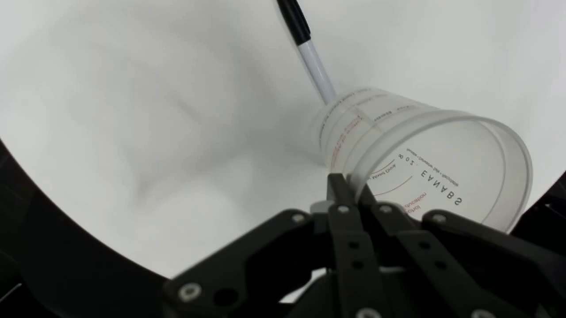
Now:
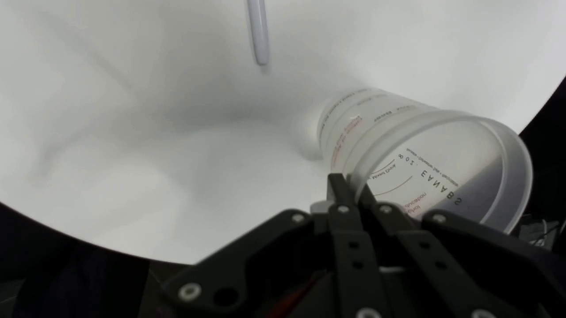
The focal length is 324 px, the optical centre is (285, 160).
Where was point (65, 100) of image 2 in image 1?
[209, 201]
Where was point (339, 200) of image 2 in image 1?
on the gripper
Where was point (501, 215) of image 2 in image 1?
moved
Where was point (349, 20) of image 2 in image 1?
[402, 70]
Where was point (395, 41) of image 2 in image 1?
[449, 70]
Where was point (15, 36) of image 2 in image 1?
[169, 170]
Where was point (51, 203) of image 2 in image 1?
hidden
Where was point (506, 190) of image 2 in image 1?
moved
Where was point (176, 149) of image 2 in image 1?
hidden
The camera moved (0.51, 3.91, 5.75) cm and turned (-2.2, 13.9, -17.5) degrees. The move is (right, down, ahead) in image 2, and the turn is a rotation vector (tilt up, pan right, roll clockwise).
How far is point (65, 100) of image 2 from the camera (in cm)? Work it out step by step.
Same point in image 1: (209, 201)
Lens distortion: small
Corrected for the turn = (209, 201) rotated by (2.2, -13.9, 17.5) degrees = (113, 152)
Shift in y = 152 − 100 = 52 px
Pixels from centre = 152 − 160 = -8 px
Depth = (focal length × move down − pixels from centre × move ahead) / shift = (324 × 3.91 − (-8) × 5.75) / 52 = (1266.84 − (-46)) / 52 = 1312.84 / 52 = 25.2 cm
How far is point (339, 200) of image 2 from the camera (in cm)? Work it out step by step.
Same point in image 1: it moves with the camera, so can't triangulate
Depth ≈ 13.8 cm
